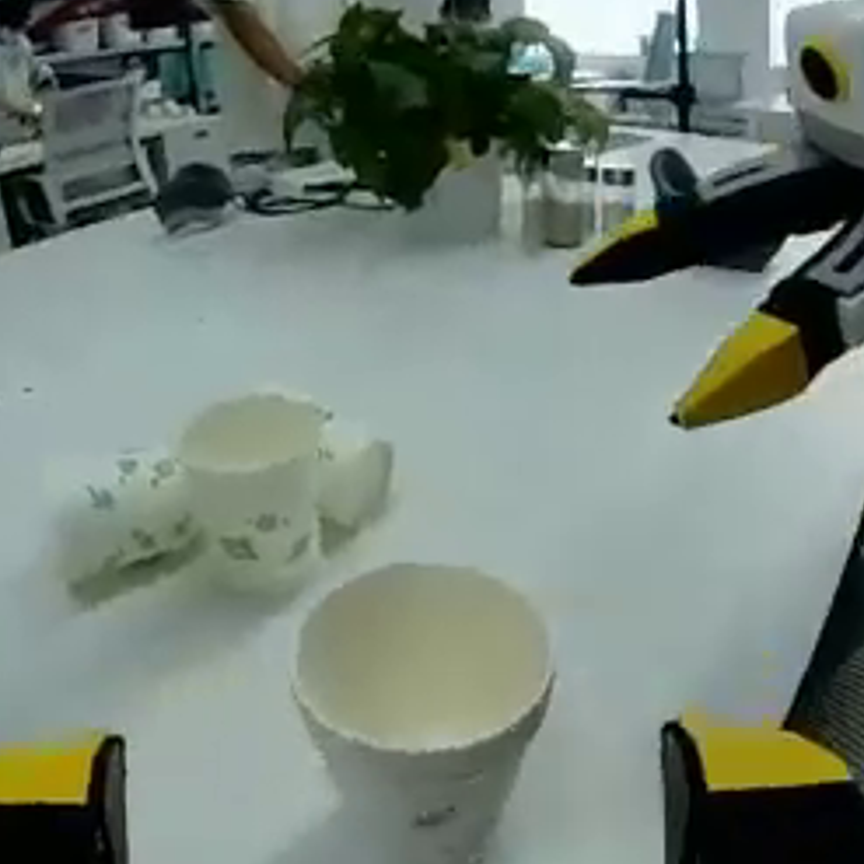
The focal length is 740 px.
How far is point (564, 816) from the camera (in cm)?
23.9
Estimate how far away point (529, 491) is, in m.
0.434
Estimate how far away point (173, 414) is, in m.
0.553
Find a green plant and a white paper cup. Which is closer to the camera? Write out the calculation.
Green plant: pixel (407, 103), depth ≈ 78.9 cm
White paper cup: pixel (274, 515), depth ≈ 33.3 cm
Compare the depths: 33.3 < 78.9
Answer: white paper cup
